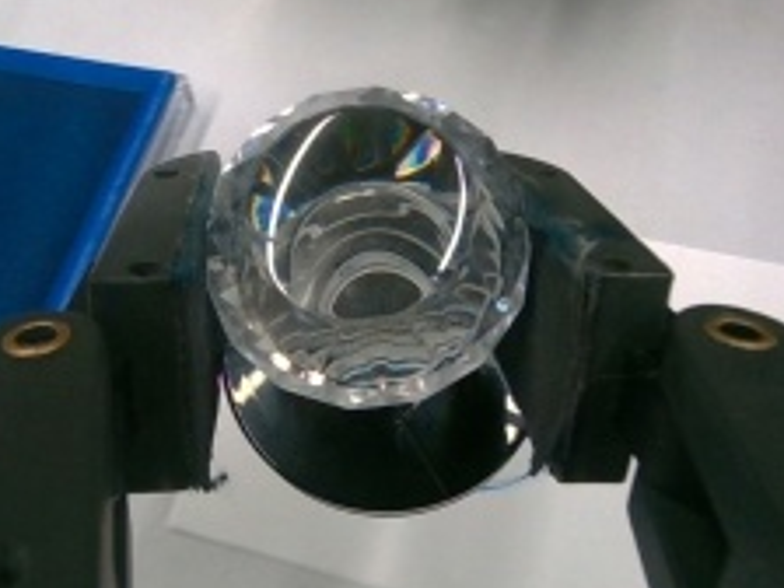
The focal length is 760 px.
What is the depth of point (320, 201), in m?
0.10
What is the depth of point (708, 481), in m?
0.07
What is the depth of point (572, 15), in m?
0.24
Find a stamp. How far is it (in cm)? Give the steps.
Location: (369, 267)
Edges: (367, 89), (367, 512)
Span in the image = 512 - 89 = 423 px
True span ~ 6.0 cm
Depth = focal length * true span / span in the image = 760 * 6.0 / 423 = 10.8 cm
